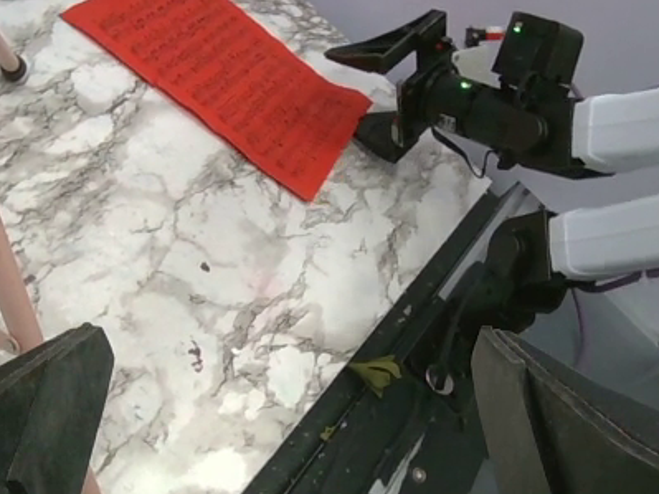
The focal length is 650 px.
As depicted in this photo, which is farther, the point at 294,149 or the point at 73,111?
the point at 294,149

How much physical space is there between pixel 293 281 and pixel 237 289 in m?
0.06

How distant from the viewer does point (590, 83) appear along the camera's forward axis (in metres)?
0.78

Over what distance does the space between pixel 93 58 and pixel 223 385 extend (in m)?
0.33

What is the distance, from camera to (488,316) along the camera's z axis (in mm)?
598

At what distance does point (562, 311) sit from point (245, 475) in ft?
1.55

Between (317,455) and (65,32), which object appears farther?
(65,32)

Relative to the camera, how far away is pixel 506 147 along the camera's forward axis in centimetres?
59.9

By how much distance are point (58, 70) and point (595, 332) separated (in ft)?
2.13

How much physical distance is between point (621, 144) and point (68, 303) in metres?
0.43

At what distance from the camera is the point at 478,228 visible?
783 millimetres

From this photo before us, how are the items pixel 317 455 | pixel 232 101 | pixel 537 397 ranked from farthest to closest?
pixel 232 101 → pixel 317 455 → pixel 537 397

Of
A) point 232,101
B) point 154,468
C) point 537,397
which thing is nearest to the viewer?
point 537,397

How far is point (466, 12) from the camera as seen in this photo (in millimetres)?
815

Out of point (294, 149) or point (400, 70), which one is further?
point (400, 70)

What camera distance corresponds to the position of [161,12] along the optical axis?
0.69 m

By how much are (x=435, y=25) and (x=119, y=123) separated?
1.059 feet

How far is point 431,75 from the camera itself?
653 mm

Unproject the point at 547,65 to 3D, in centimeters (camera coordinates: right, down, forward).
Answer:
(19.3, -16.0, 57.7)

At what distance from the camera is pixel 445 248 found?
2.374 feet

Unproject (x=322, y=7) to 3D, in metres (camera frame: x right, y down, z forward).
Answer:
(-0.009, -0.333, 0.907)

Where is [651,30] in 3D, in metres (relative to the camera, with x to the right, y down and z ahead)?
(0.359, -0.241, 0.726)

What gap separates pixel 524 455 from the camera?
0.392 feet
